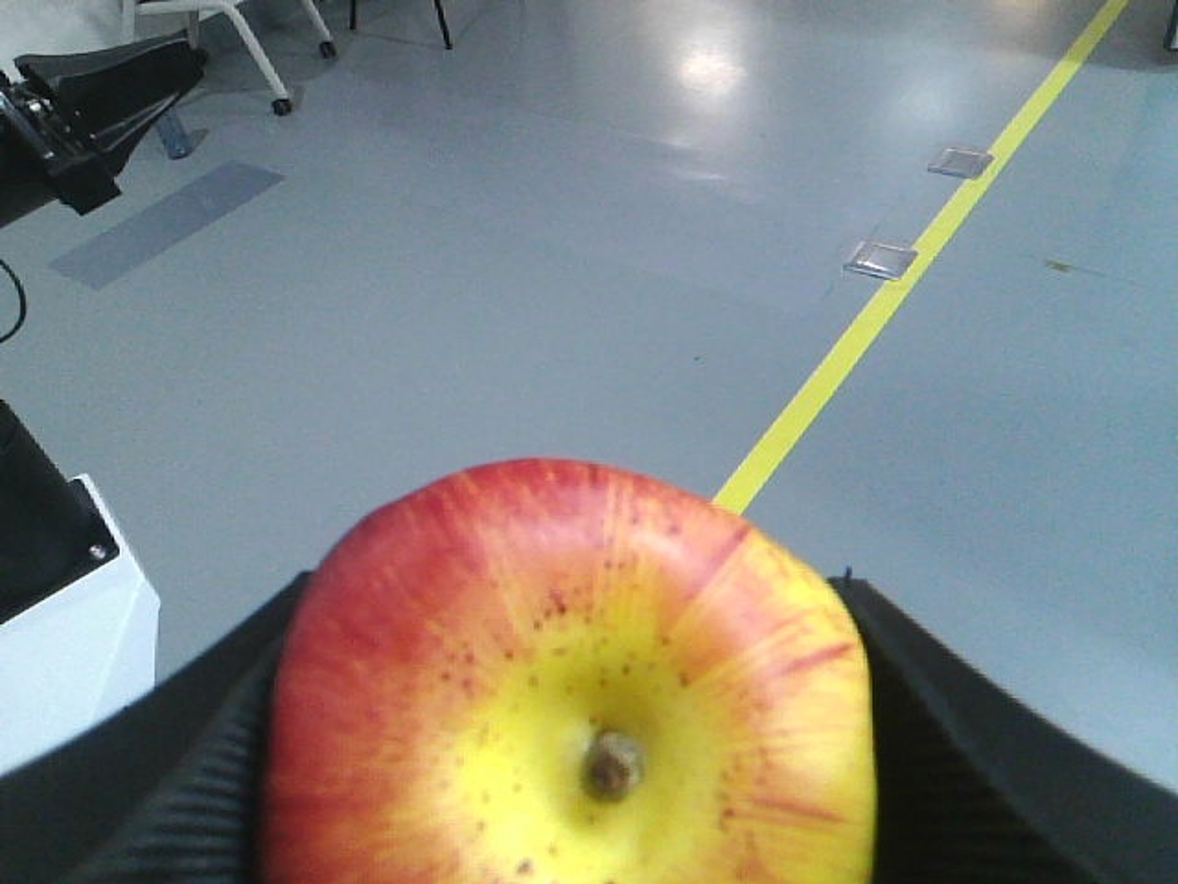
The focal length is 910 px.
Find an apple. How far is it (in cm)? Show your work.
Location: (558, 673)
Opposite edges: (278, 671), (866, 671)
Span in pixels = 866 - 278 = 588 px
Actual span ≈ 6.1 cm
Depth = focal length · actual span / span in pixels = 910 · 6.1 / 588 = 9.4 cm
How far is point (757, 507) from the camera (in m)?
1.501
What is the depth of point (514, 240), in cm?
221.2
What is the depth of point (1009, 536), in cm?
139.1
